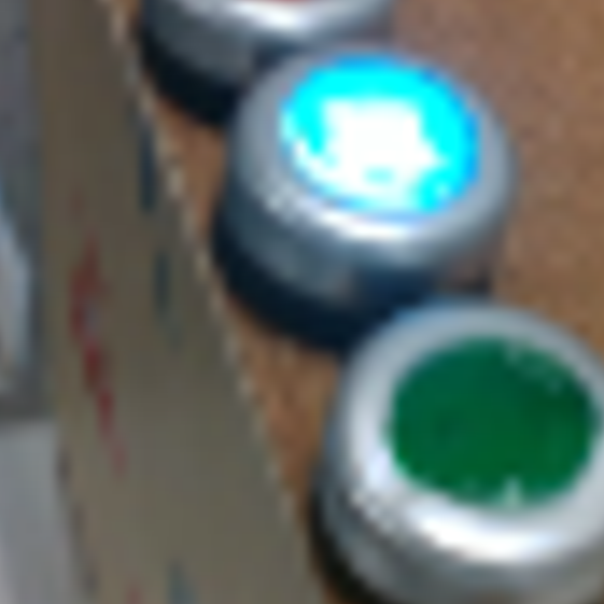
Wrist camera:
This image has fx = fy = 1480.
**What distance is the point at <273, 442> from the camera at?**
33.2cm

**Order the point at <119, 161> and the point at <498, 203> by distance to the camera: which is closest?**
the point at <498, 203>

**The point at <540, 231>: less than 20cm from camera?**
no

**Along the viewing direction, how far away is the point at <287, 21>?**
36.8cm

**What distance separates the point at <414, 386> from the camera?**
30.3cm

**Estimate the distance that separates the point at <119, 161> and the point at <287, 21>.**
9.9cm

